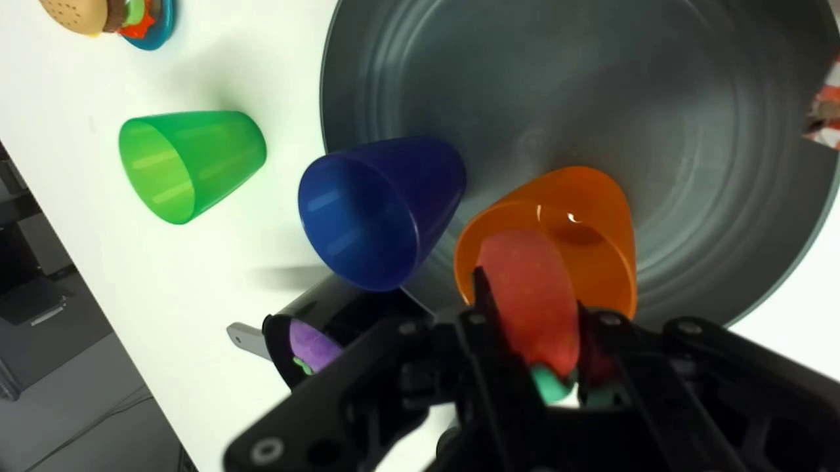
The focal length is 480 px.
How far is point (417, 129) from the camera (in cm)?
29.7
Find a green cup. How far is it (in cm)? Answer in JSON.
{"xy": [193, 151], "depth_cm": 32.1}
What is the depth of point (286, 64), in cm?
33.7
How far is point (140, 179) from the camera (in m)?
0.362
